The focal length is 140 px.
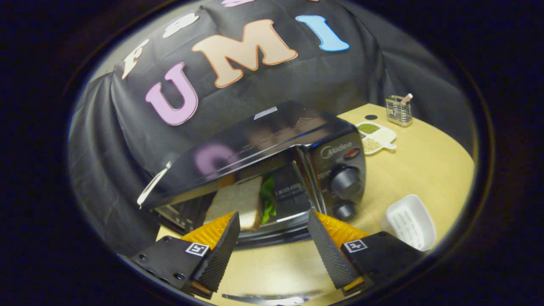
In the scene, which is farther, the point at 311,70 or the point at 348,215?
the point at 311,70

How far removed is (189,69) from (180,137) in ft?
1.255

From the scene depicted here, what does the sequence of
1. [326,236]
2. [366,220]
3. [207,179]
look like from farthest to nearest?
[366,220] → [207,179] → [326,236]

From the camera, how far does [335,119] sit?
111 mm

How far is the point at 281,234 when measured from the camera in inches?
7.56

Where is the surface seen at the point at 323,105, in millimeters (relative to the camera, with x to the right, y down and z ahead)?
(210, -264, 540)

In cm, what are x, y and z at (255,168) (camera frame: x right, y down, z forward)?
(-1.5, 0.8, 10.4)

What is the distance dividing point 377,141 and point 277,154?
1.119 ft

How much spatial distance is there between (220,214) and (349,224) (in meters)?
0.204

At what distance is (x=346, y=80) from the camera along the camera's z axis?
46.8cm

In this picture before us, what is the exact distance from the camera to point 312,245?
7.03 inches

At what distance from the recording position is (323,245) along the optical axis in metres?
0.084

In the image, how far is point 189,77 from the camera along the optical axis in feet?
1.347

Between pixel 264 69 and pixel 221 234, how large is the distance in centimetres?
58.6

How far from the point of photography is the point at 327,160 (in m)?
0.099

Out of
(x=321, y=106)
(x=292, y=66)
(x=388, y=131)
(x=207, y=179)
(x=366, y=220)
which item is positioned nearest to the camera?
(x=207, y=179)

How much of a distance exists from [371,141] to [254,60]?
52.6 centimetres

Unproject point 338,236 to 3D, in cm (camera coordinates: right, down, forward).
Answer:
(4.8, 6.8, 8.2)

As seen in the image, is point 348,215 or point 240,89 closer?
point 348,215

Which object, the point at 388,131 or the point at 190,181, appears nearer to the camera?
the point at 190,181

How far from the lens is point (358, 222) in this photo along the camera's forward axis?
0.574 feet

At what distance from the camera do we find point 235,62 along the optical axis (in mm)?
401

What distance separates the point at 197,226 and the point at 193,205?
2.04 inches
